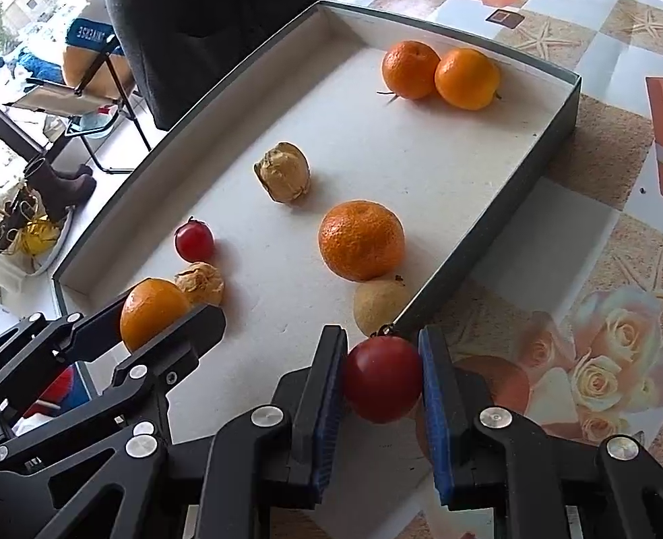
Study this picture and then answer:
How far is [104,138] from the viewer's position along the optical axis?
1540 mm

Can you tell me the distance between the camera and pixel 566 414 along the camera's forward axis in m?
0.138

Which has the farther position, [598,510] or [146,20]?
[146,20]

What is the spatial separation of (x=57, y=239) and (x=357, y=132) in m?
1.608

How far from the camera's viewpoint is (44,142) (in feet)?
4.594

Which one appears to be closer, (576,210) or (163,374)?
(163,374)

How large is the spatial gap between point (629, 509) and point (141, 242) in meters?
0.293

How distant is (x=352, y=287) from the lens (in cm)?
19.5

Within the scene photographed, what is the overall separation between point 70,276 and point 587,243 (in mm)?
319

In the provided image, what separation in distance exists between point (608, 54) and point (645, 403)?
205 mm

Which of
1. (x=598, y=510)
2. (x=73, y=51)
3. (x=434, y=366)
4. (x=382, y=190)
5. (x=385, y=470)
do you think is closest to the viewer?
(x=598, y=510)

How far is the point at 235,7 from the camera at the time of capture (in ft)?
2.259

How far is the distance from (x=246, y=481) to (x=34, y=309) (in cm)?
173.2

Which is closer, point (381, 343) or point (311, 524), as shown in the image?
point (381, 343)

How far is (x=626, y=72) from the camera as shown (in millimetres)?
180

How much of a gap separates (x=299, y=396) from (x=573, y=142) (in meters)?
0.184

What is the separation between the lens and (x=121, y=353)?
238mm

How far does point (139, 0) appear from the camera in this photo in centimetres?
63.7

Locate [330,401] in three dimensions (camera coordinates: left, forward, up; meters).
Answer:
(0.001, 0.090, -0.029)

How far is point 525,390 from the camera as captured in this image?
149 mm

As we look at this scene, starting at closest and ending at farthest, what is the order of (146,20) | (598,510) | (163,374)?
1. (598,510)
2. (163,374)
3. (146,20)

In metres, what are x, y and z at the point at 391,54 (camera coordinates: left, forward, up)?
(-0.031, 0.210, 0.120)

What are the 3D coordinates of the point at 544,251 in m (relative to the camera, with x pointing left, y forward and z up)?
(-0.094, 0.167, 0.007)
